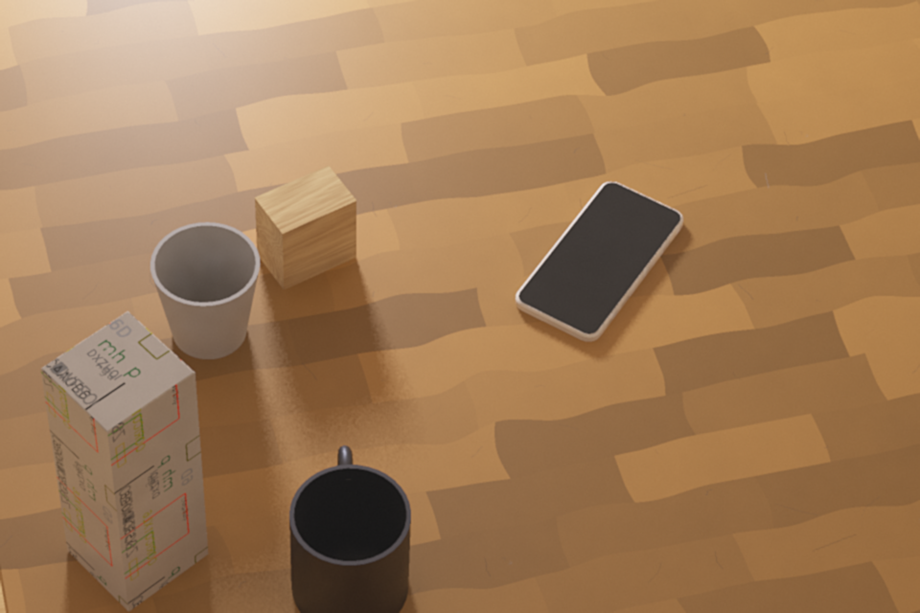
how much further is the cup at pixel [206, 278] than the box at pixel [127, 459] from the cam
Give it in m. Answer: 0.28 metres
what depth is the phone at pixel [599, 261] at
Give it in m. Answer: 1.98 metres
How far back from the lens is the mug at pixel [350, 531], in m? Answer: 1.81 metres
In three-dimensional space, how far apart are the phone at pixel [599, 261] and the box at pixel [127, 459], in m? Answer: 0.48 metres
